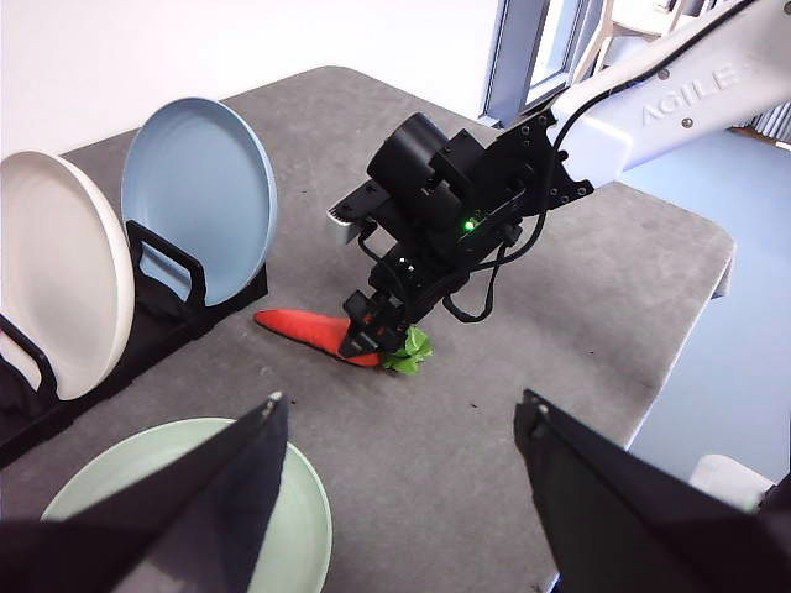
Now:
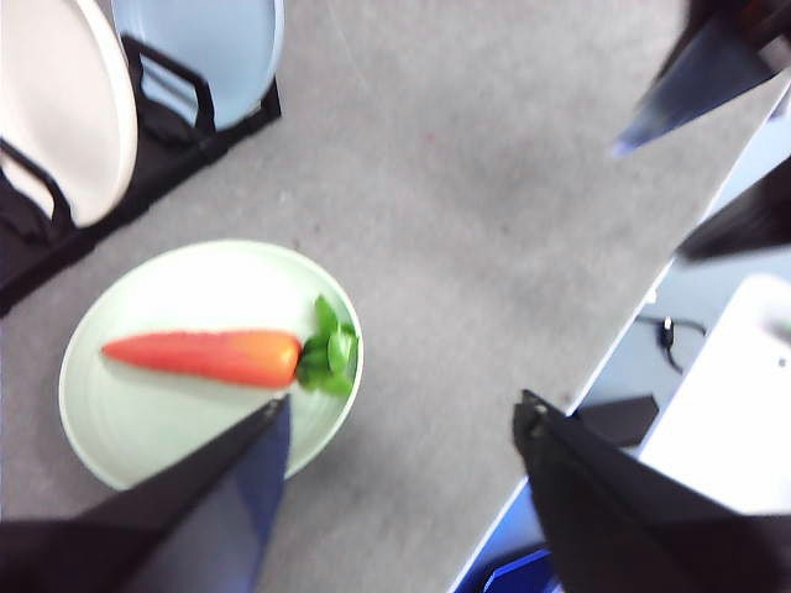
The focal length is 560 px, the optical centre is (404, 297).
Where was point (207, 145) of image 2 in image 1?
[195, 321]
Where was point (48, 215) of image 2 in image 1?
[34, 390]
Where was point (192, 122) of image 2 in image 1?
[183, 300]
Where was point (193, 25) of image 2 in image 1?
[194, 217]
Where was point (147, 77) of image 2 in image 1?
[146, 258]
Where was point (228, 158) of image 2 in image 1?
[214, 333]
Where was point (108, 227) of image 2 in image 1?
[89, 402]
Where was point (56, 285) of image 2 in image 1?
[30, 460]
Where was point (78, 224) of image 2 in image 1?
[63, 397]
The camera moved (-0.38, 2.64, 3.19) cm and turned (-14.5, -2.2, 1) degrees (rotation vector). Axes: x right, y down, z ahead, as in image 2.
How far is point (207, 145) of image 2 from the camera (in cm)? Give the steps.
Same point in image 1: (195, 321)
Lens distortion: small
Corrected for the turn = (195, 321) rotated by (14.5, 2.2, -1) degrees = (214, 182)
Parallax in y = 182 - 145 = 37 px
Pixels from centre = 182 - 297 = -115 px
Depth = (focal length * move down - pixels from centre * move ahead) / parallax = (560 * 2.64 - (-115) * 3.19) / 37 = (1478.4 - (-366.85)) / 37 = 1845.25 / 37 = 49.9 cm
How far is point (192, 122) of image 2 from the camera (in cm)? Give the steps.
Same point in image 1: (183, 300)
Lens distortion: small
Corrected for the turn = (183, 300) rotated by (14.5, 2.2, -1) degrees = (200, 160)
Parallax in y = 160 - 122 = 38 px
Pixels from centre = 160 - 297 = -137 px
Depth = (focal length * move down - pixels from centre * move ahead) / parallax = (560 * 2.64 - (-137) * 3.19) / 38 = (1478.4 - (-437.03)) / 38 = 1915.43 / 38 = 50.4 cm
